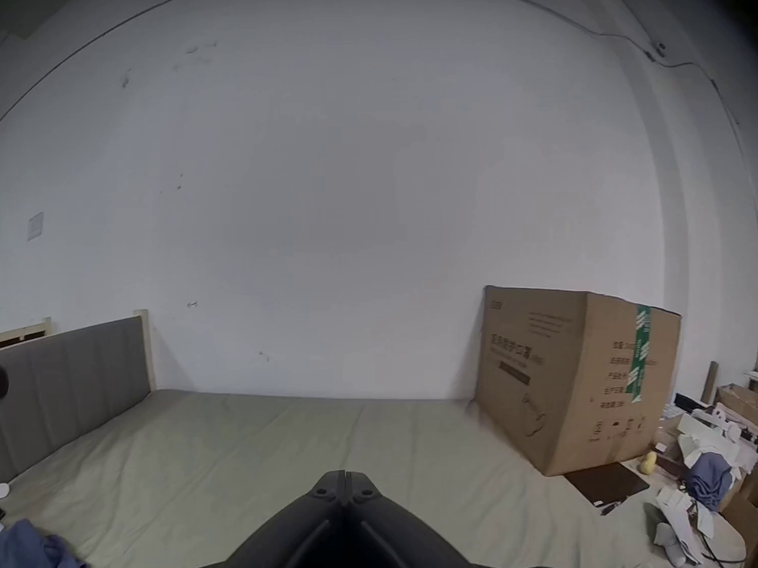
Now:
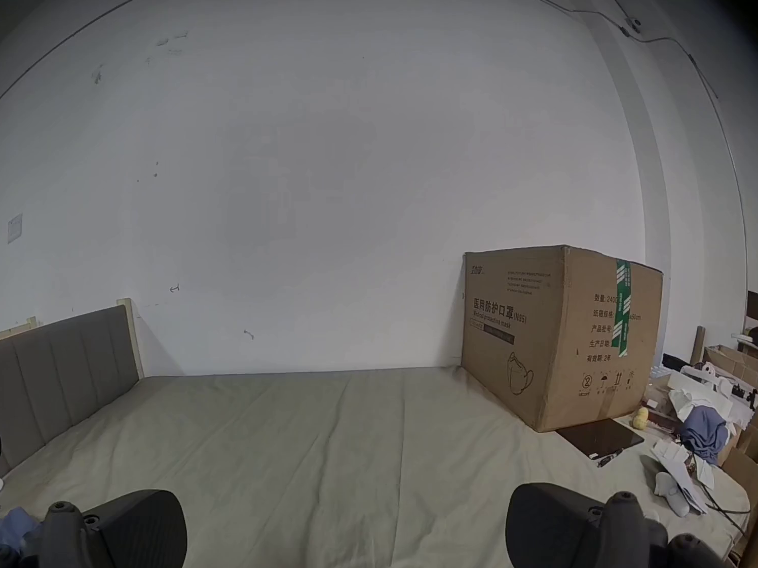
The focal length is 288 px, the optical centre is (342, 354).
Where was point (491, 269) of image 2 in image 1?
[511, 306]
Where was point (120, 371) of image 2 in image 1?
[133, 382]
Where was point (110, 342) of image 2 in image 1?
[125, 352]
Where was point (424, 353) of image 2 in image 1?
[439, 385]
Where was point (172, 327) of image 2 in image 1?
[187, 342]
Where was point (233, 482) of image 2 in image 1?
[243, 511]
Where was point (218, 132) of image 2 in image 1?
[243, 149]
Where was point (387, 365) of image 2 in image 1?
[400, 395]
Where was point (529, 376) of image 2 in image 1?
[541, 420]
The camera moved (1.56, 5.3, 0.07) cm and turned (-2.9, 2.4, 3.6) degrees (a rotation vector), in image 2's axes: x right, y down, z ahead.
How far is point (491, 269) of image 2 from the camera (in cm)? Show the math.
Match in image 1: (511, 306)
Lens distortion: too large to triangulate
Depth by eye ≈ 90.2 cm
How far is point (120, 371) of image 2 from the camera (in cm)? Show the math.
Match in image 1: (133, 382)
Lens distortion: too large to triangulate
Depth by eye ≈ 101.0 cm
